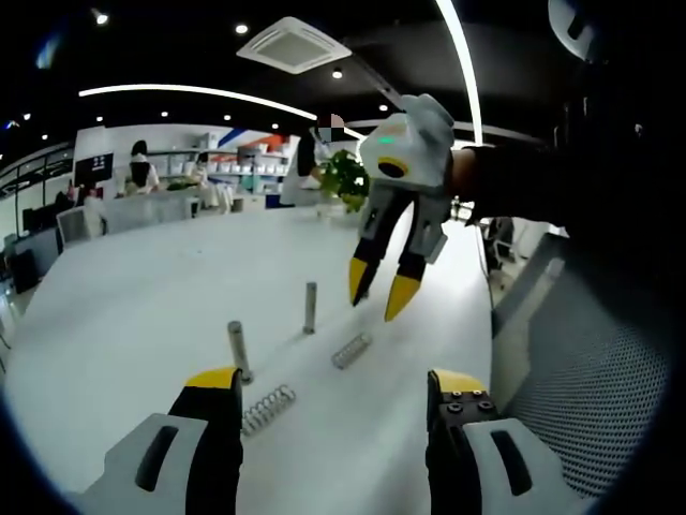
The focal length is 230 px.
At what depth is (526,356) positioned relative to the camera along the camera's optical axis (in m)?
0.179

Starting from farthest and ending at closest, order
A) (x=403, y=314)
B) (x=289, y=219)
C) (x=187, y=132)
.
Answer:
(x=187, y=132) > (x=289, y=219) > (x=403, y=314)

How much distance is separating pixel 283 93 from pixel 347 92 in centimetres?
118.6

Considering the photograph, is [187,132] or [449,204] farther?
[187,132]

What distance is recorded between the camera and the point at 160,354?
163 millimetres

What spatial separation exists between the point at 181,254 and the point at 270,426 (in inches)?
18.93

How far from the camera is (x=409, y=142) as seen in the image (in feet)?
0.484

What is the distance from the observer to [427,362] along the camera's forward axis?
0.688ft

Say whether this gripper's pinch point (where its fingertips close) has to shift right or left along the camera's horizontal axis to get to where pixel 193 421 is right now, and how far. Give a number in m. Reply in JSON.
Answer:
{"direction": "left", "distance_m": 0.055}

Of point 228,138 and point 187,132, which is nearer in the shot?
point 187,132

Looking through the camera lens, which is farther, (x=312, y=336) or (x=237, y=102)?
(x=237, y=102)

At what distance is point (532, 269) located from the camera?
25.8 centimetres

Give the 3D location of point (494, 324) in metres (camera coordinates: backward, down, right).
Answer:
(-0.305, 0.097, 0.255)

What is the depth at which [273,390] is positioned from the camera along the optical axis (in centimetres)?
16.2

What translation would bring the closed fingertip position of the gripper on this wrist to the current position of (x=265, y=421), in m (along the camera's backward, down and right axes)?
(-0.016, 0.054, -0.059)

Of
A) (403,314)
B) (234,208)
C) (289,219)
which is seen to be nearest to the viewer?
(403,314)

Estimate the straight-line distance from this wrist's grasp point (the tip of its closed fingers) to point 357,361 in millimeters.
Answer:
100

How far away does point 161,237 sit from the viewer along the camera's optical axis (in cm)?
58.3

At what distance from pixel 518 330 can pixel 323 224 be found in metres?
0.812

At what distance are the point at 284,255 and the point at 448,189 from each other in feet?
1.264

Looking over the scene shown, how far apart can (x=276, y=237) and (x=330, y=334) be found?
482 mm

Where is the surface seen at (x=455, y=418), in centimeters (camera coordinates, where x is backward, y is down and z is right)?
(-6.1, 5.5, 4.1)

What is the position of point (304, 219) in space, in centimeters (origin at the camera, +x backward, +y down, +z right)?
(-103.2, -21.7, -16.7)

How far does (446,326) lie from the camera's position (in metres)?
0.275

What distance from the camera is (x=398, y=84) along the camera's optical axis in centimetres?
269.4

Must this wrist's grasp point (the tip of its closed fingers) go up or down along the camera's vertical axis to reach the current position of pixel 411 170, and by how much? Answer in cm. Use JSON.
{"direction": "up", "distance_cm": 13.5}

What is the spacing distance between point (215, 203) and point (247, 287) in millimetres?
2693
